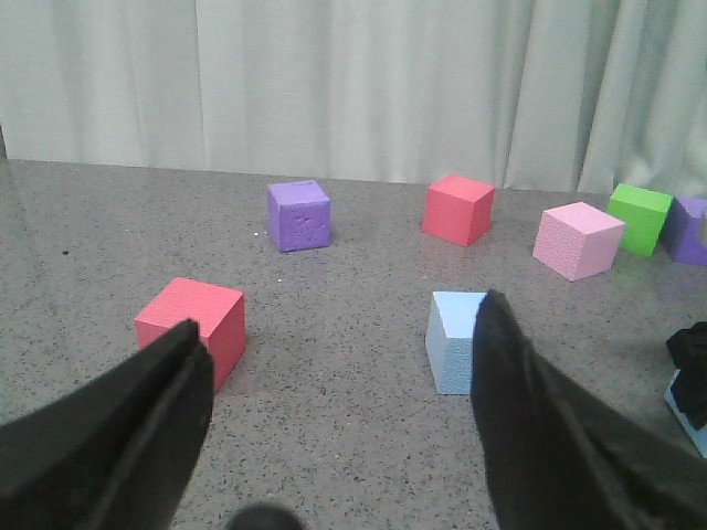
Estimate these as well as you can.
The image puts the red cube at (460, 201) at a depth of 63cm.
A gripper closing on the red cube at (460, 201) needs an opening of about 8cm.
